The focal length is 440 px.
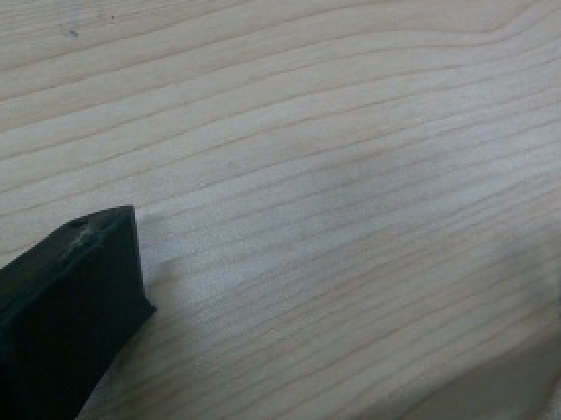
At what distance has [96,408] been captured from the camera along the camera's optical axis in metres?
0.09

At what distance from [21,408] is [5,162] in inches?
3.10

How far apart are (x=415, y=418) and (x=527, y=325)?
1.27 inches

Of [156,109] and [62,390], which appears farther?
[156,109]

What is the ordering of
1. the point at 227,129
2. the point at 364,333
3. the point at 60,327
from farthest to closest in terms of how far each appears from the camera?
1. the point at 227,129
2. the point at 364,333
3. the point at 60,327

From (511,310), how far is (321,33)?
92 mm

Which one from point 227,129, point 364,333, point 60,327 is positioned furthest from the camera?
point 227,129

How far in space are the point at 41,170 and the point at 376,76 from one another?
0.302 feet

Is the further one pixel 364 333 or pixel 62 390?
pixel 364 333

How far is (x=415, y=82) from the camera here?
0.12 m

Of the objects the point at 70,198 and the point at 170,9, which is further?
the point at 170,9

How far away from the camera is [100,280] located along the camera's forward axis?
0.246 ft

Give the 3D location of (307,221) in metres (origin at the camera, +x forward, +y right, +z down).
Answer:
(0.106, 0.007, 0.003)

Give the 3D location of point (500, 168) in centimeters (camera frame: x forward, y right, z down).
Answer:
(10.9, 5.6, -1.1)

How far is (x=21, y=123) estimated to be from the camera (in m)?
0.12

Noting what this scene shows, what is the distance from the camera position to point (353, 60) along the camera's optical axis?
0.13 metres

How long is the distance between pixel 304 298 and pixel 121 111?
71 millimetres

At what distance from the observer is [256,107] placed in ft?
0.40

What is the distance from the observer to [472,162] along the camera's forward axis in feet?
0.36

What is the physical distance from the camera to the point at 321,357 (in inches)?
3.68

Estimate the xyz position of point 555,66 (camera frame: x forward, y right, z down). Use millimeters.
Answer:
(121, 79, -41)

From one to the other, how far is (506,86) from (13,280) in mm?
123

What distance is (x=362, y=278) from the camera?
100 mm
